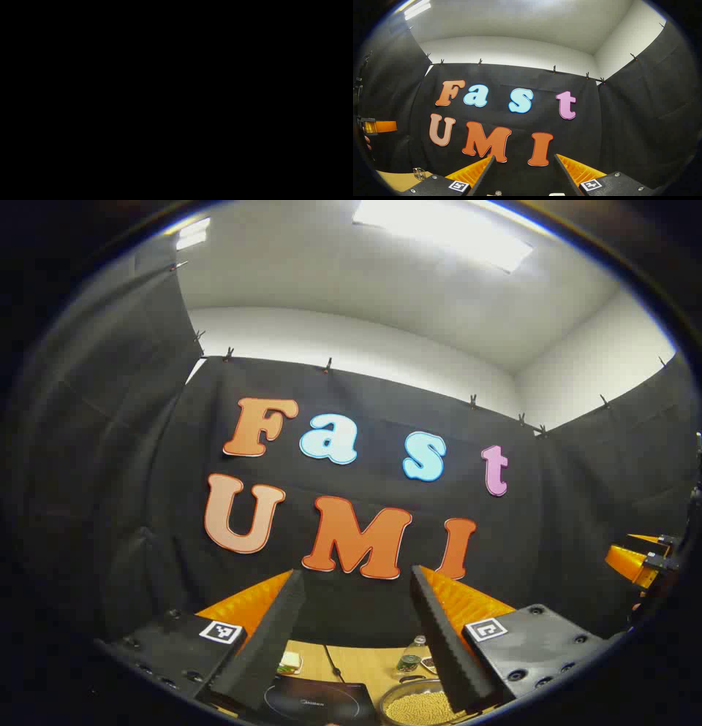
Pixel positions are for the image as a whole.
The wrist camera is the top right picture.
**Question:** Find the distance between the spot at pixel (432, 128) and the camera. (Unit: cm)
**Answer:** It's roughly 74.2 cm from the lens.

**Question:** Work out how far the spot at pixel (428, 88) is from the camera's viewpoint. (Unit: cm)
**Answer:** 93.8 cm.

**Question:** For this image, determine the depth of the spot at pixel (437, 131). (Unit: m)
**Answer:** The camera is 0.745 m from the spot at pixel (437, 131).

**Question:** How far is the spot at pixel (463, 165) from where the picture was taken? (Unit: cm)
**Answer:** I'd estimate 68.1 cm.

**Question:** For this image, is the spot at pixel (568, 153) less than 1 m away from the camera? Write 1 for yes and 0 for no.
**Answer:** 1

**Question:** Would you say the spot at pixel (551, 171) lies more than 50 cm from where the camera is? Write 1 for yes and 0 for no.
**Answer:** 1

